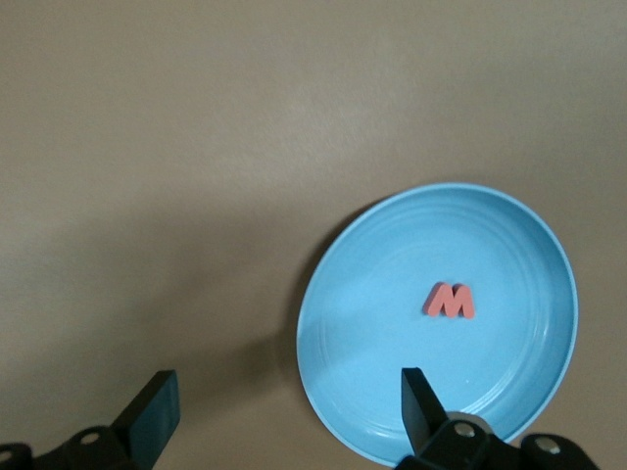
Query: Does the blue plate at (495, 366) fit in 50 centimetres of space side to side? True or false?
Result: True
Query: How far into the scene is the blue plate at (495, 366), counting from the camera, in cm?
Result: 27.9 centimetres
